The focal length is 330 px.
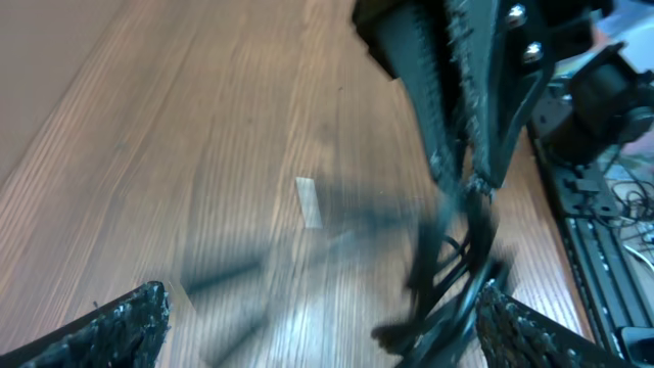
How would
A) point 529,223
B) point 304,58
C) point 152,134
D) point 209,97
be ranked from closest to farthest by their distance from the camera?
point 529,223 < point 152,134 < point 209,97 < point 304,58

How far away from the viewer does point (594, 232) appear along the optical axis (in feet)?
1.33

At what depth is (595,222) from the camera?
408 mm

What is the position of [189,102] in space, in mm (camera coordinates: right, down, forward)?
(-225, -133, 538)

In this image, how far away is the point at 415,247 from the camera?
412 millimetres

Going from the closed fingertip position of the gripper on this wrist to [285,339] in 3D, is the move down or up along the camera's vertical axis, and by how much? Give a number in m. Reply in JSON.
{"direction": "down", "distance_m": 0.133}

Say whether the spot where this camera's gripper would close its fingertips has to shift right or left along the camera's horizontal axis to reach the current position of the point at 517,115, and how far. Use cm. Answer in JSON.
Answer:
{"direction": "right", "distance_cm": 7.6}

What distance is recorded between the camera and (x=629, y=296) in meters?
0.36

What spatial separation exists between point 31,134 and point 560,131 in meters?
0.75

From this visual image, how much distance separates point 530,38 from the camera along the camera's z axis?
0.435ft

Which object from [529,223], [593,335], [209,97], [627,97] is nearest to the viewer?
[627,97]

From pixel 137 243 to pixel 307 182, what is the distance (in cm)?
22.7

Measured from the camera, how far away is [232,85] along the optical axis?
0.56 metres

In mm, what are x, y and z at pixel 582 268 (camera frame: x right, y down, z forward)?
(296, 98, 382)

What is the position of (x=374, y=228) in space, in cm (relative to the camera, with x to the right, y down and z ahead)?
(5.9, 5.6, 42.5)

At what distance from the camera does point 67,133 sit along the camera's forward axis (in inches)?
19.80

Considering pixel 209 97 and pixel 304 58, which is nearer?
pixel 209 97

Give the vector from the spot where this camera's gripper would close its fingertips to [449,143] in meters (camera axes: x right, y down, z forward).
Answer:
(0.049, -0.050, 0.037)

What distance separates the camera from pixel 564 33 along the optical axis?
140 millimetres

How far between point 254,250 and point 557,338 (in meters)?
0.37

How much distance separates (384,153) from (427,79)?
36.0cm

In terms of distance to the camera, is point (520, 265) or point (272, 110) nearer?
point (520, 265)

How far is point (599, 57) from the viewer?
35.3 centimetres

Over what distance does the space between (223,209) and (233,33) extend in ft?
1.25

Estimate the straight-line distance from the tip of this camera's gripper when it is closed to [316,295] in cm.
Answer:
30.0

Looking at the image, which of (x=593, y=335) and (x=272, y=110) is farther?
(x=272, y=110)

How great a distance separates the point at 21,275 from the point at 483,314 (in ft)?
1.67
